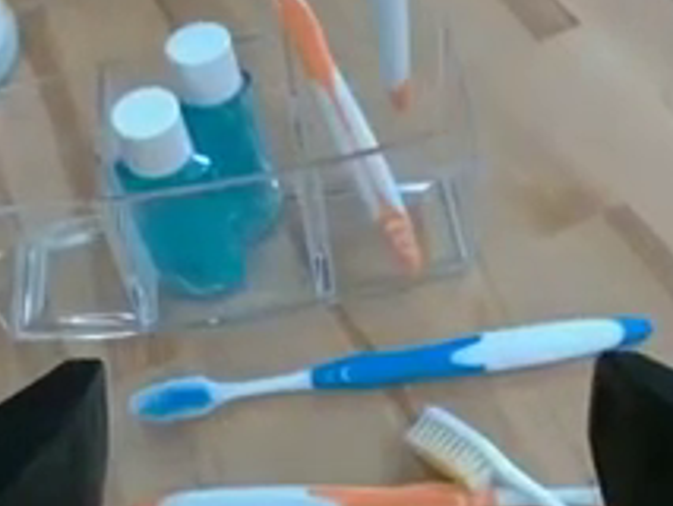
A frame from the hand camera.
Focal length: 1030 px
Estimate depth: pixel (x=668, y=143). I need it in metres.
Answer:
0.424
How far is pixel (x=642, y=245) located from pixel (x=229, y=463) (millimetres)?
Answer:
174
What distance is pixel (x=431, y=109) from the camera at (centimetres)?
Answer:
44.8
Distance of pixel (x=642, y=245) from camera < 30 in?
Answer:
Yes.
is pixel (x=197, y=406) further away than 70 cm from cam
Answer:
No.
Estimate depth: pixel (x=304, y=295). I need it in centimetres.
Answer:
39.3
